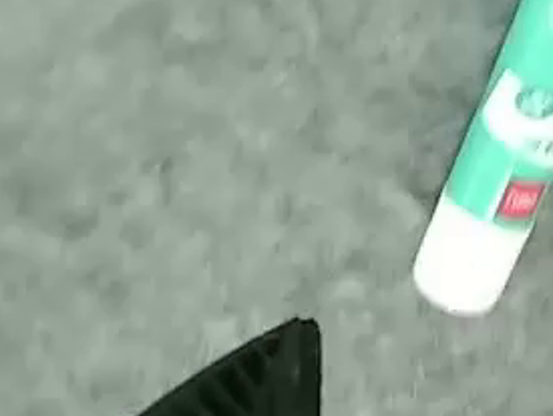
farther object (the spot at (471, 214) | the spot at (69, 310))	The spot at (69, 310)
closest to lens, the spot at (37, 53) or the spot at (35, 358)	The spot at (37, 53)
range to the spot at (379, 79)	0.183 m
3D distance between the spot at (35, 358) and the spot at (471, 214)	0.111 m
